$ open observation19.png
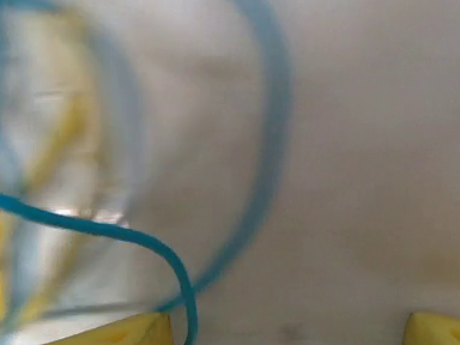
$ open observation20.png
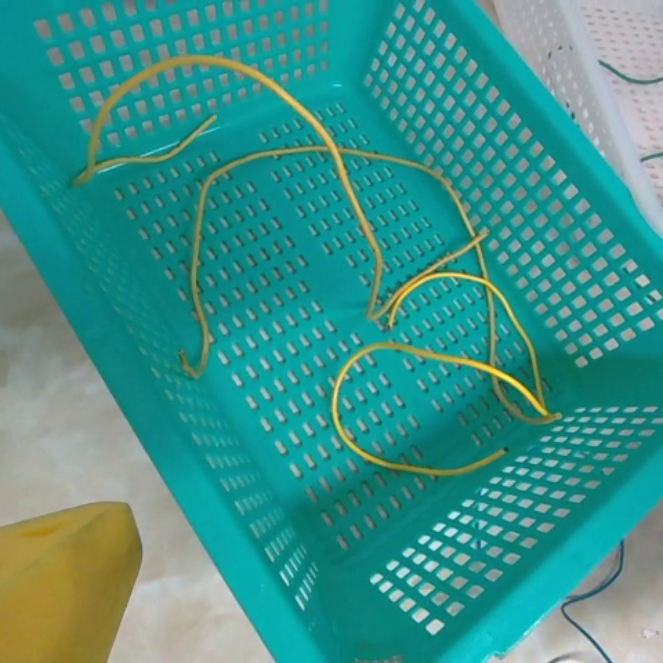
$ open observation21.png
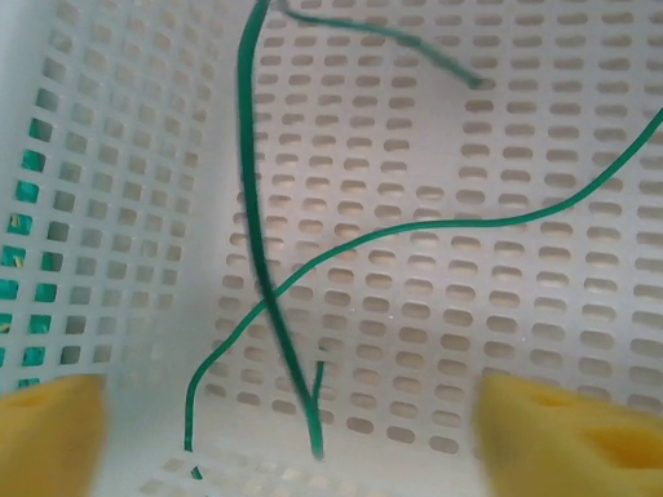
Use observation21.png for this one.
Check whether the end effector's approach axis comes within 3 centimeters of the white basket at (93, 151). No
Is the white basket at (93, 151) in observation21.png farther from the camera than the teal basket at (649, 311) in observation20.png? No
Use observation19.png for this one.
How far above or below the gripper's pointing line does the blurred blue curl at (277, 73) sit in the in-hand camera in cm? Up 5.0 centimeters
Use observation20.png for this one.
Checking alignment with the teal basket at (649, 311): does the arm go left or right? Right
